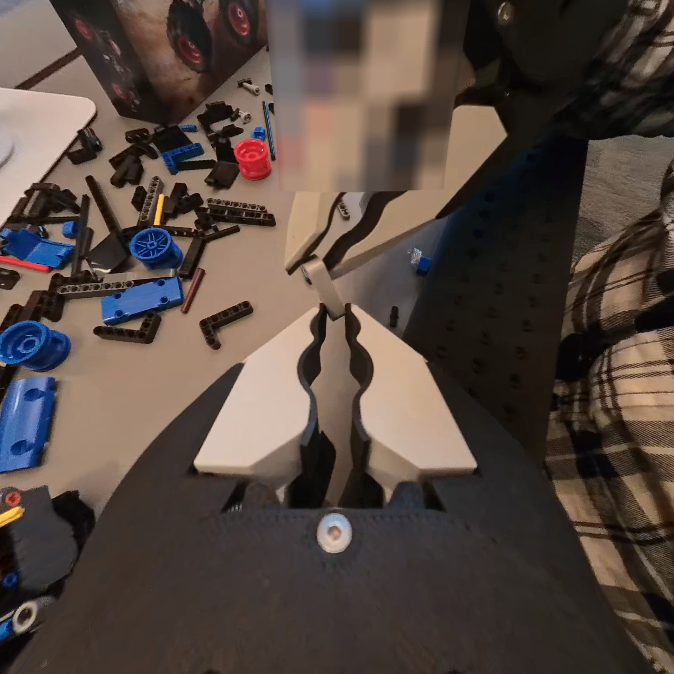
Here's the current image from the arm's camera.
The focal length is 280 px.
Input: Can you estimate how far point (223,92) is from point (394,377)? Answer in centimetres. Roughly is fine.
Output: 41
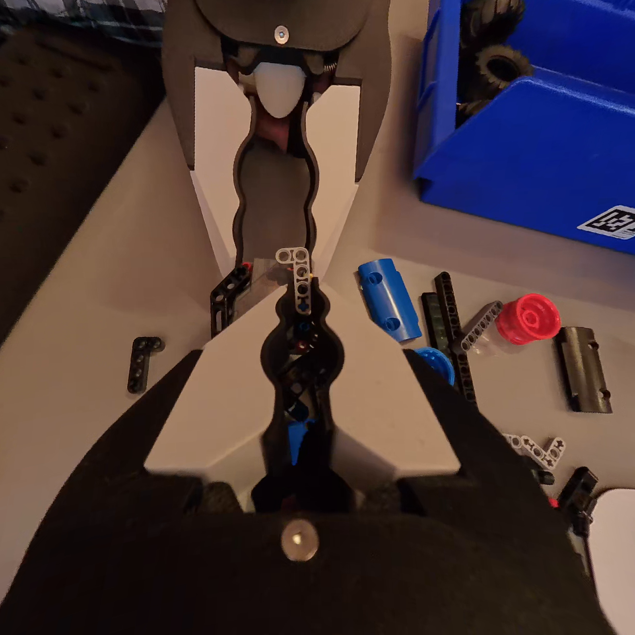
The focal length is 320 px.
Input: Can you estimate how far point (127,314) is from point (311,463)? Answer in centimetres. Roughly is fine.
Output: 14
